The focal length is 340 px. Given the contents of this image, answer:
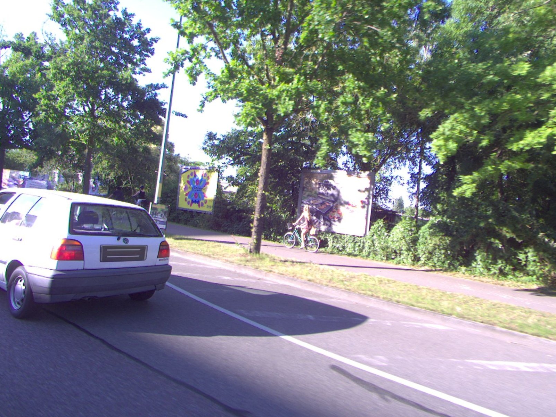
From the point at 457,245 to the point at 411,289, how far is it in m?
4.76

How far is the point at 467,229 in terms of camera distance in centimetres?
1173

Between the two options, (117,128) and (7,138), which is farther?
(7,138)

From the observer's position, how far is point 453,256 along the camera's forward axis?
12.8 meters

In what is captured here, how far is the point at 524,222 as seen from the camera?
10.7m

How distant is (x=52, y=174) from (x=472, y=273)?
35306 mm

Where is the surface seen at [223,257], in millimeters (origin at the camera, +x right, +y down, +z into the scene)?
(-1544, 1353, 9966)

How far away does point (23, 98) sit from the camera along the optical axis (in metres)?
20.2

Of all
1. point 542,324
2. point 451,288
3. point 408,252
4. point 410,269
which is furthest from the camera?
point 408,252

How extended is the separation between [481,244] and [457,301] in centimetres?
526

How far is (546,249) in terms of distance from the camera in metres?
10.5

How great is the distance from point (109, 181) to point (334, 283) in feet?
83.3

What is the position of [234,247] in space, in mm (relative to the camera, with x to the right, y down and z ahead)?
(-1586, 1378, 12626)

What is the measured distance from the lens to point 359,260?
42.0 feet

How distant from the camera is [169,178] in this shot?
97.8 feet

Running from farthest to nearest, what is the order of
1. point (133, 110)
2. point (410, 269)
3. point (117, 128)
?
1. point (117, 128)
2. point (133, 110)
3. point (410, 269)

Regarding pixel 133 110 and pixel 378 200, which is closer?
pixel 133 110

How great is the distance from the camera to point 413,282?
30.7 ft

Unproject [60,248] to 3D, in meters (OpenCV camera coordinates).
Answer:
(-2.22, 0.39, 3.66)

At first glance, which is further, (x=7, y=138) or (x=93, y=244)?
(x=7, y=138)

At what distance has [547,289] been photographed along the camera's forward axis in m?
10.1

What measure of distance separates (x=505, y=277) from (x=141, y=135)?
602 inches

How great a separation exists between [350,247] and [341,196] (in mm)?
2367
